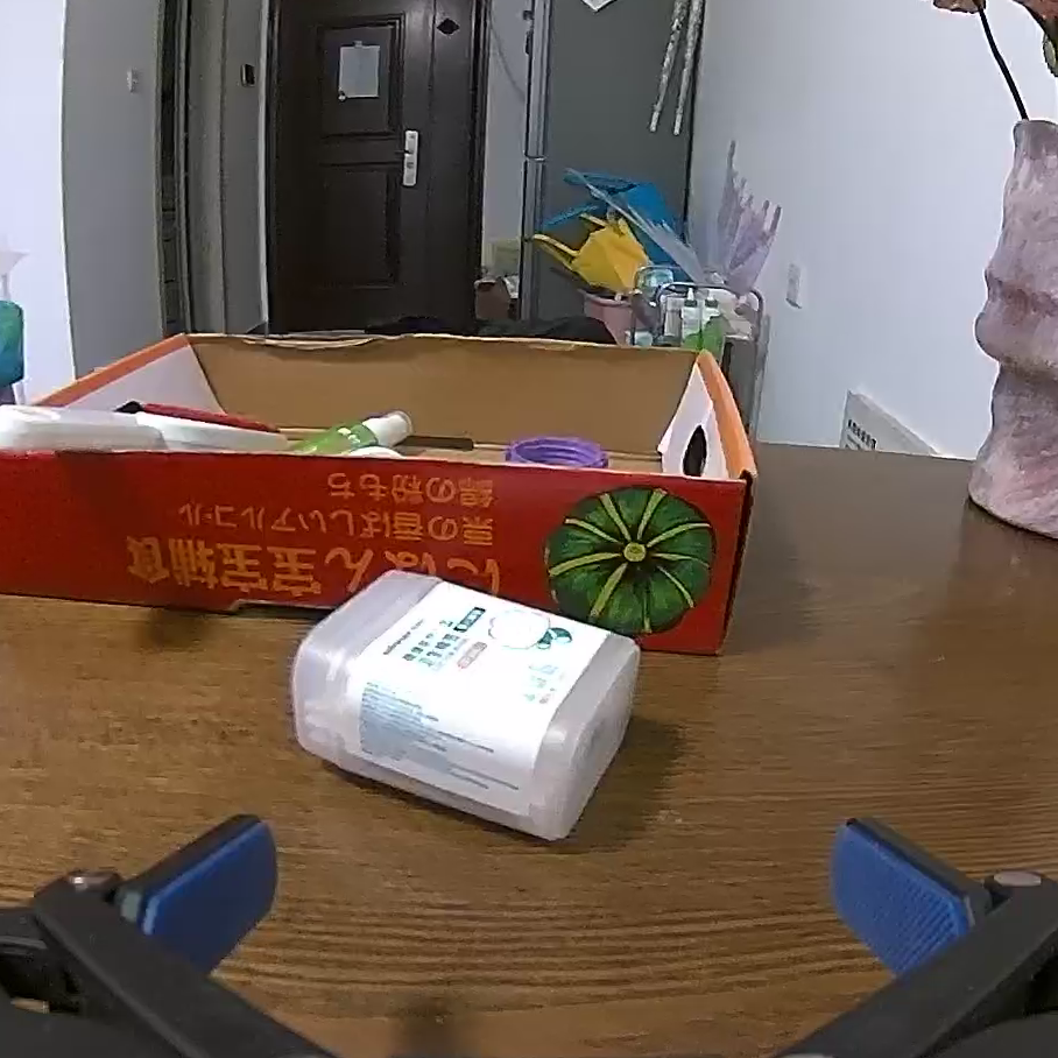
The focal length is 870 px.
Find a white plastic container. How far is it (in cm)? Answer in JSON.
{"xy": [487, 706], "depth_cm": 22.1}
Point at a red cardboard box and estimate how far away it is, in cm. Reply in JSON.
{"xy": [636, 549], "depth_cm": 30.2}
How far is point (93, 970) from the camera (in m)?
0.07
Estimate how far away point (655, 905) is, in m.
0.22
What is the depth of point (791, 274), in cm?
172.7
